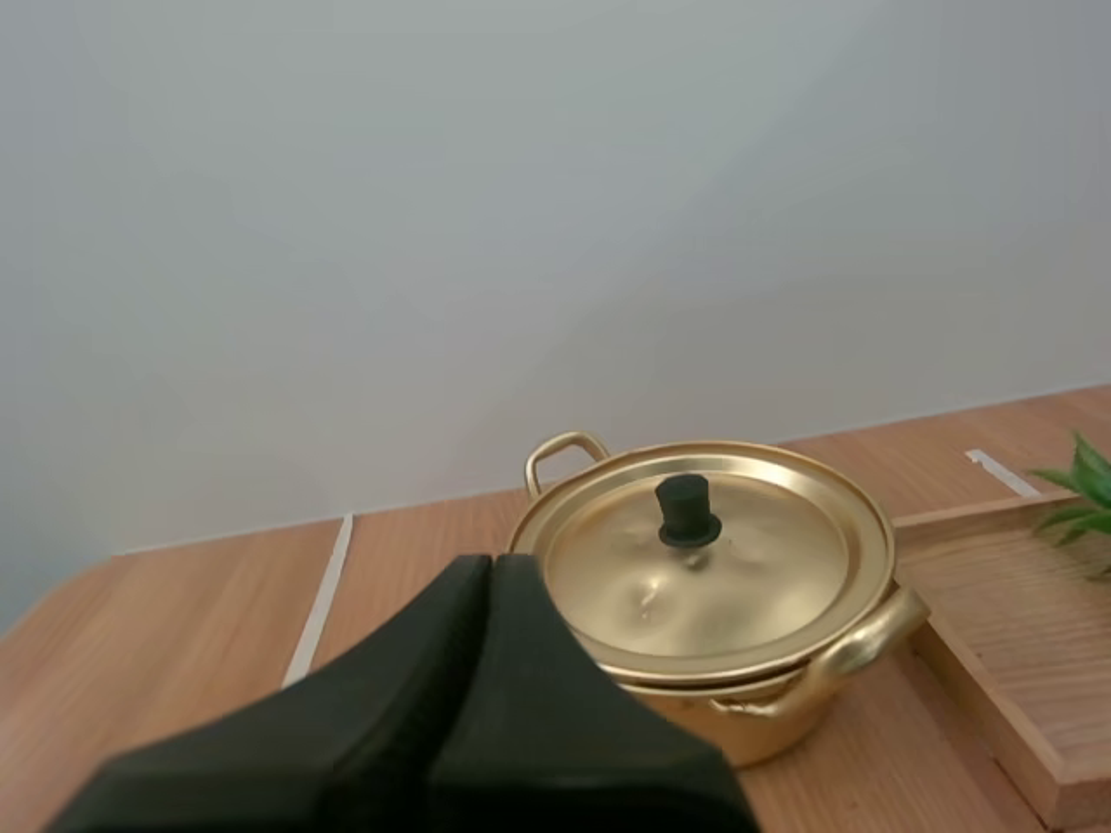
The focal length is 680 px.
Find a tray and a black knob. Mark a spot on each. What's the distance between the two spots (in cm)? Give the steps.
Tray: at (1016, 641), depth ≈ 30.7 cm
Black knob: at (691, 524), depth ≈ 29.3 cm
Difference in the image plane ≈ 16.2 cm
Depth difference = 30.7 - 29.3 = 1.4 cm
Distance = √(difference in the image plane² + depth difference²) = √(16.2² + 1.4²) = 16.3 cm
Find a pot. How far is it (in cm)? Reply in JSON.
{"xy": [719, 573], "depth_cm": 27.9}
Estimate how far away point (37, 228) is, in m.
0.409
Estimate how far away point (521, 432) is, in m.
0.502
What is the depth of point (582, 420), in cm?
50.3
